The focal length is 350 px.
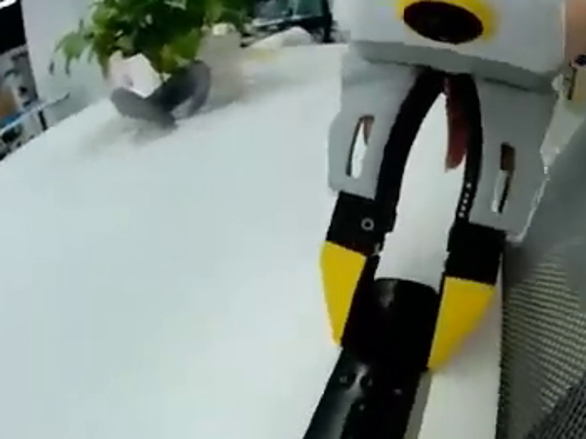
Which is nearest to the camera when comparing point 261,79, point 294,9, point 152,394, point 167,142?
point 152,394

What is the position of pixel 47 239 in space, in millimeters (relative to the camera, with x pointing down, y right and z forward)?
(6, -257, 304)

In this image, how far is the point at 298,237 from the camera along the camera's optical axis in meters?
0.24

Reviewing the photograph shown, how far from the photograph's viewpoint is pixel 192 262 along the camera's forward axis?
0.24 meters

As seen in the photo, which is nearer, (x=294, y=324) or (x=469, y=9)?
(x=469, y=9)

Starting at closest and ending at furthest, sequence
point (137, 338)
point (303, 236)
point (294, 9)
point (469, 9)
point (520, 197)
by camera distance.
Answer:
point (469, 9) < point (520, 197) < point (137, 338) < point (303, 236) < point (294, 9)

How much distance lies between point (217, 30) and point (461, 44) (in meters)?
0.55

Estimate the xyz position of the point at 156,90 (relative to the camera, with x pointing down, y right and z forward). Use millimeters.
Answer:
(-228, -237, 550)

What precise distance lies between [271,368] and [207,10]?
57.3 cm

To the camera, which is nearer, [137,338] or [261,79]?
[137,338]

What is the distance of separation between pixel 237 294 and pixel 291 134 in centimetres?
25.8

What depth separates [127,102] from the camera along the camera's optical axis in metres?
0.46

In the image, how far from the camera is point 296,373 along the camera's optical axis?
15.7cm

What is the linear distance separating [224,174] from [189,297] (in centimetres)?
16.3

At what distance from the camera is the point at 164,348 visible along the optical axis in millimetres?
178

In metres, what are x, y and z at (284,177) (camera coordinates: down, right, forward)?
(-0.038, -0.008, 0.321)

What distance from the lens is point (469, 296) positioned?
0.13 m

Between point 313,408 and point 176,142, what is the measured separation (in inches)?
15.81

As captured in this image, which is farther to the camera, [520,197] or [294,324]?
[294,324]

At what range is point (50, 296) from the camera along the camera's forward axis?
0.23m

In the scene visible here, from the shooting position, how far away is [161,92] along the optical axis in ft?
1.81

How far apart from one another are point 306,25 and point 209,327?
5.623 ft

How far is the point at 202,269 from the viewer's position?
229 millimetres
